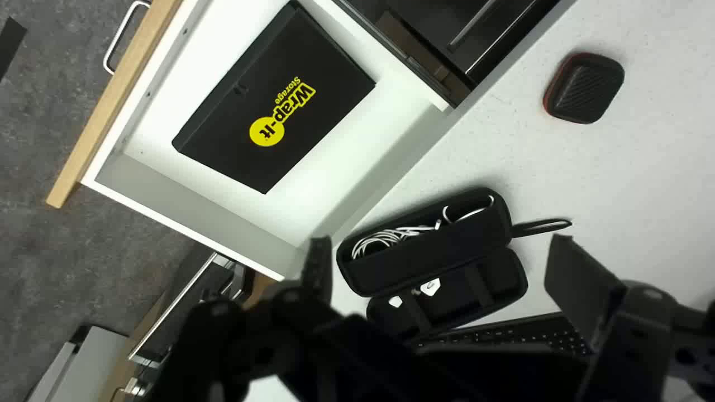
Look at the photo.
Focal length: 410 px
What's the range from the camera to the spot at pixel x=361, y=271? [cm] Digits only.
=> 55.4
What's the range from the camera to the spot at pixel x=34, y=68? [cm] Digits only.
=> 119.1
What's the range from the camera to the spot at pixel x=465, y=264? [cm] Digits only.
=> 54.9
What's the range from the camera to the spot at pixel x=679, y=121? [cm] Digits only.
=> 50.2
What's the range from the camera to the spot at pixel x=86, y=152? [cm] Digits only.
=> 49.8
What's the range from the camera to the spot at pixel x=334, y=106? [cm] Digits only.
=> 59.6
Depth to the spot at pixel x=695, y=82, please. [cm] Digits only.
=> 47.5
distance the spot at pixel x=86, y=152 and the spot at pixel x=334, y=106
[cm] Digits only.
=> 32.0
